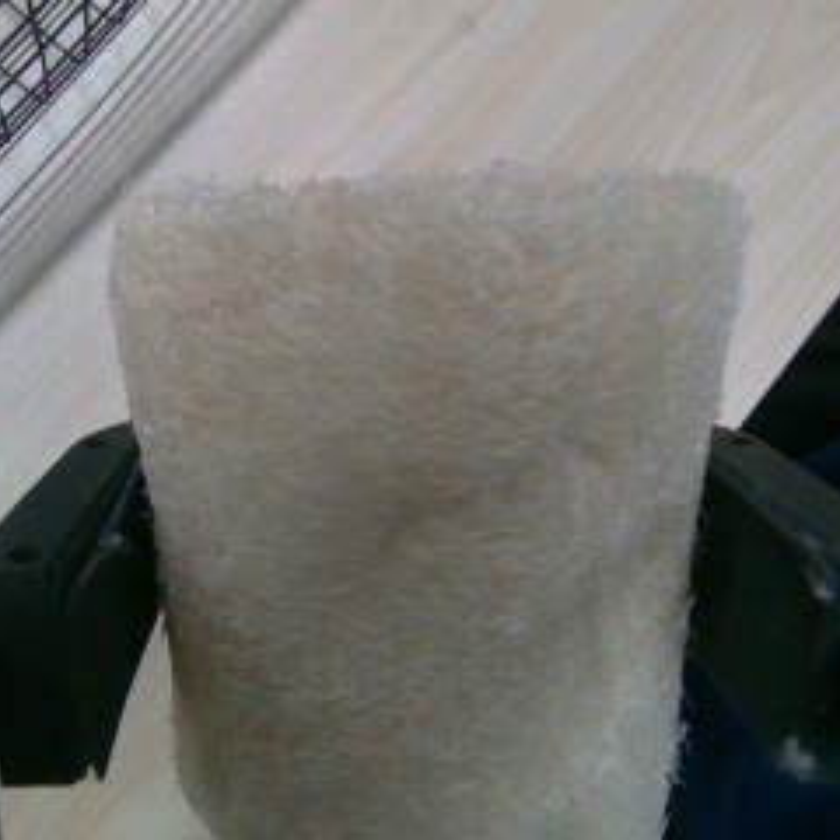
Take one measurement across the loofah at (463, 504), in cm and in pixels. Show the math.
Actual size: about 5.4 cm
Edges: (155, 504), (694, 504)
Apparent size = 694 - 155 = 539 px
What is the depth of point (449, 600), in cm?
7.1
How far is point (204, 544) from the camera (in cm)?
7.4
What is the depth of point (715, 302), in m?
0.069
